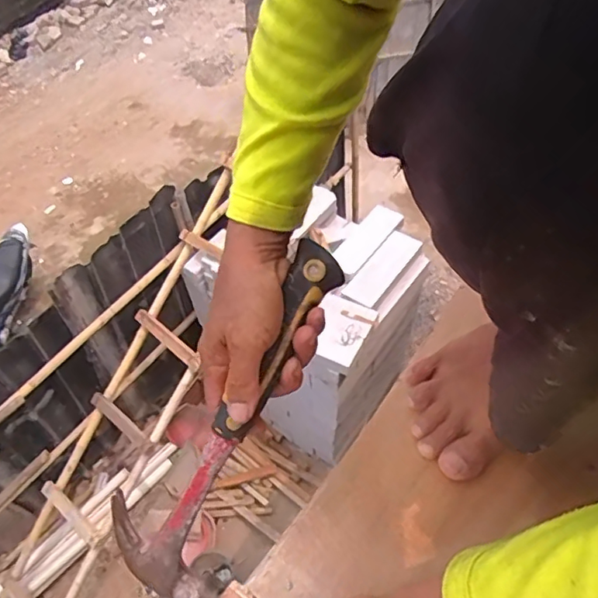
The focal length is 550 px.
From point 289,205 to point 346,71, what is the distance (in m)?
0.095

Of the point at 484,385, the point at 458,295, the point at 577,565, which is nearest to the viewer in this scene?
the point at 577,565

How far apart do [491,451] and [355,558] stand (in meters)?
0.140

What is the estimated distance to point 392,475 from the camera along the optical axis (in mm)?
458

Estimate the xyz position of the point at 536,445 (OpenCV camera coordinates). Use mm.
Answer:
(159, 99, 387)

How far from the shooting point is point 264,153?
37.6cm

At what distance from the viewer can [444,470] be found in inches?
17.74

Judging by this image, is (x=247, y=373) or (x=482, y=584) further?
(x=247, y=373)

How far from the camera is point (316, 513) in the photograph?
0.441 meters

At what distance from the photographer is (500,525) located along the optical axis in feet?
1.459

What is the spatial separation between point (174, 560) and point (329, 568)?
115mm

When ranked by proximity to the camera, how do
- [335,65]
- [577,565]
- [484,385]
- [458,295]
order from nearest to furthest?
1. [577,565]
2. [335,65]
3. [484,385]
4. [458,295]

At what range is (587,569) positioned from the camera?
260 mm

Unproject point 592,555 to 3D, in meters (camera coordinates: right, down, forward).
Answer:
(0.132, 0.116, 0.262)

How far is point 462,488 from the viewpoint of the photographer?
452 millimetres

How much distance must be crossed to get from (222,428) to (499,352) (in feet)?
0.711

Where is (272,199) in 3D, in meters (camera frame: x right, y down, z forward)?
(-0.019, -0.069, 0.382)

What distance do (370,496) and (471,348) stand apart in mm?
156

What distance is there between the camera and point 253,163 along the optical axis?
382 millimetres

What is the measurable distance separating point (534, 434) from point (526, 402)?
0.86 inches

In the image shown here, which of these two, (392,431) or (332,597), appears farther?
(392,431)

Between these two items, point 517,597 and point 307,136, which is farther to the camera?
point 307,136

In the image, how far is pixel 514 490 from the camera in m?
0.457
